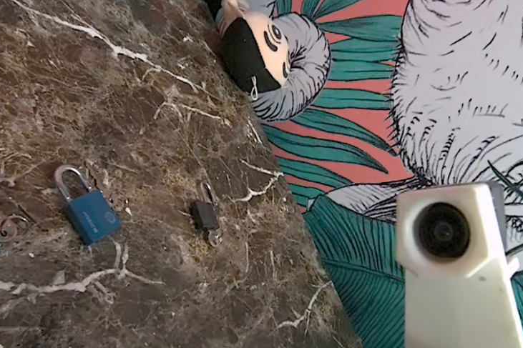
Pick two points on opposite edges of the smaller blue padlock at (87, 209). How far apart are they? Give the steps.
True size ≈ 6.9 cm
Edges: (59, 167), (106, 237)
Size in pixels = sqrt((106 - 59)^2 + (237 - 167)^2) = 84 px
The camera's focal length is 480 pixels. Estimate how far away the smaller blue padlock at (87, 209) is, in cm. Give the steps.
Distance from the camera = focal length * true size / size in pixels = 480 * 6.9 / 84 = 39.4 cm
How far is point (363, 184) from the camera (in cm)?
78.7
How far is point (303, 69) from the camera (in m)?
0.81
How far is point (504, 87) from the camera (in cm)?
68.5
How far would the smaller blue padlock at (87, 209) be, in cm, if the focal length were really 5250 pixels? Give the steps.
Distance from the camera = focal length * true size / size in pixels = 5250 * 6.9 / 84 = 431.2 cm
